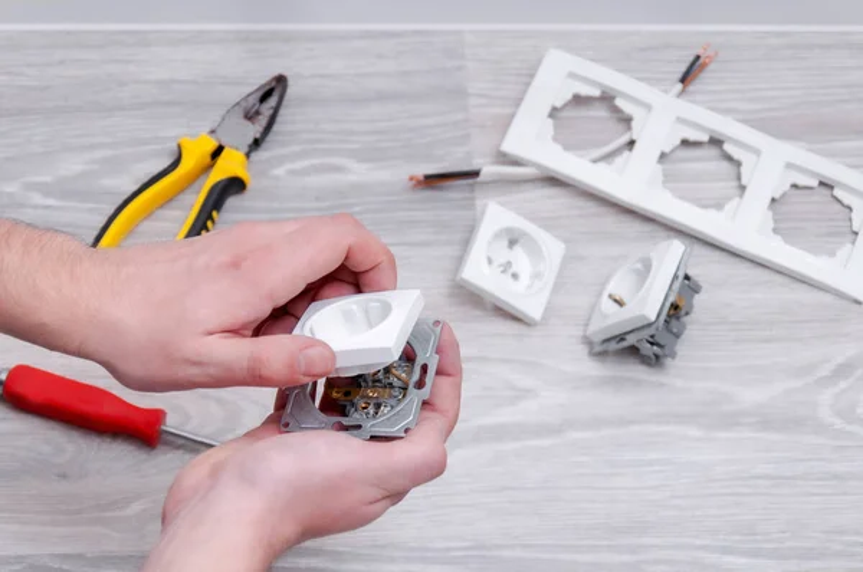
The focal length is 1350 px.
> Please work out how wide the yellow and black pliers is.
Around 0.045 m
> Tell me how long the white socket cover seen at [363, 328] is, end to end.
Around 0.060 m
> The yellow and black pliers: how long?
Around 0.145 m
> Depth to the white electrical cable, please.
Around 0.841 m
